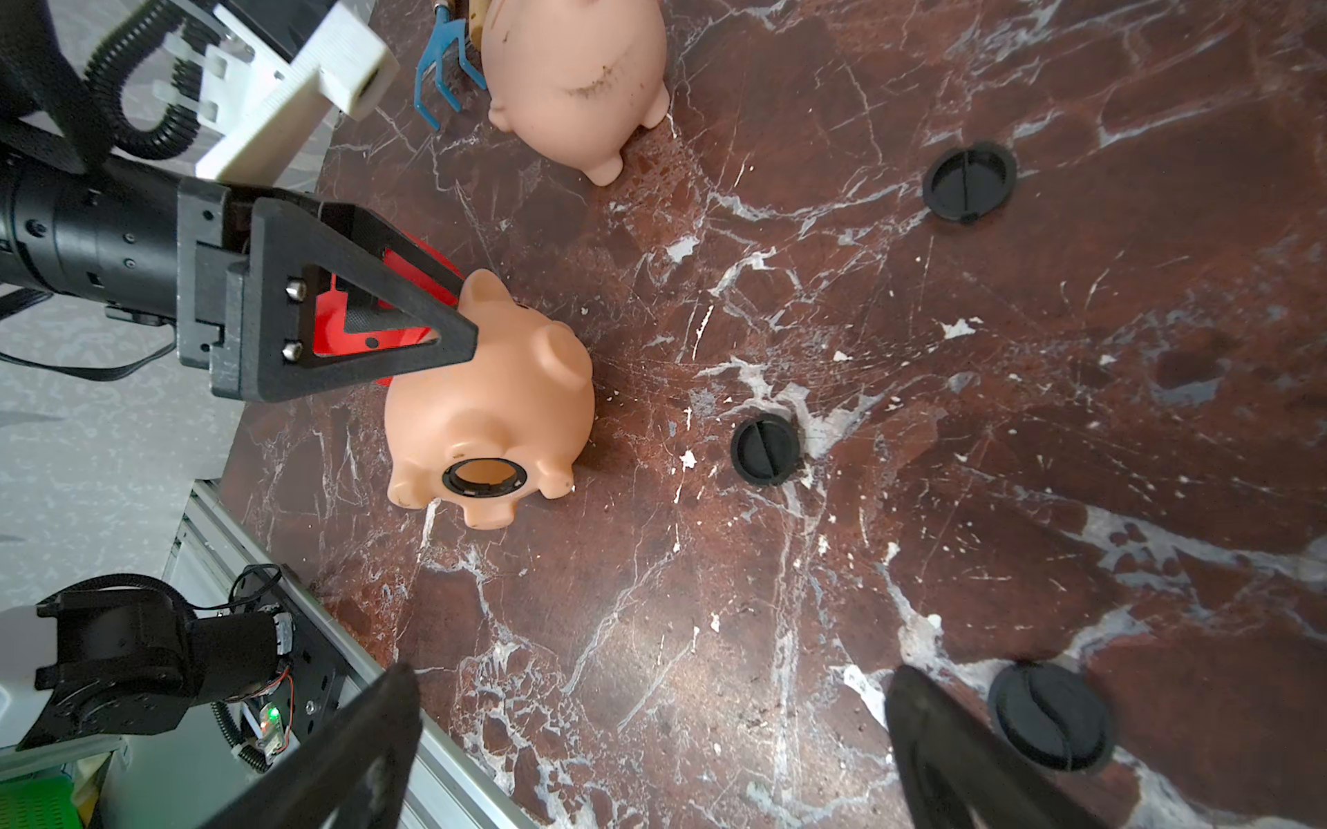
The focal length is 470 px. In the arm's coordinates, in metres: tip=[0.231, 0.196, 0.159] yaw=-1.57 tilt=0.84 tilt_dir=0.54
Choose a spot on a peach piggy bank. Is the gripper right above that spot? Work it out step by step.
Peach piggy bank: pixel (491, 421)
Spot straight below the gripper: (811, 599)
Offset right in the picture ≈ -0.125 m
Offset up in the picture ≈ 0.077 m
Picture right, in the arm's axes = (cos(yaw), sin(yaw)) = (cos(-1.57), sin(-1.57)) = (0.001, -1.000)
Picture up, in the arm's axes = (-sin(yaw), cos(yaw)) = (1.000, 0.001)
Move = offset right × picture right + offset up × picture up = -0.125 × (0.001, -1.000) + 0.077 × (1.000, 0.001) = (0.077, 0.125) m
Target = tip + move = (0.231, 0.196) + (0.077, 0.125) = (0.308, 0.321) m
Distance to move = √(0.077² + 0.125²) = 0.147 m
Lined up (within 0.02 m)? 0.147 ≥ 0.02, so no
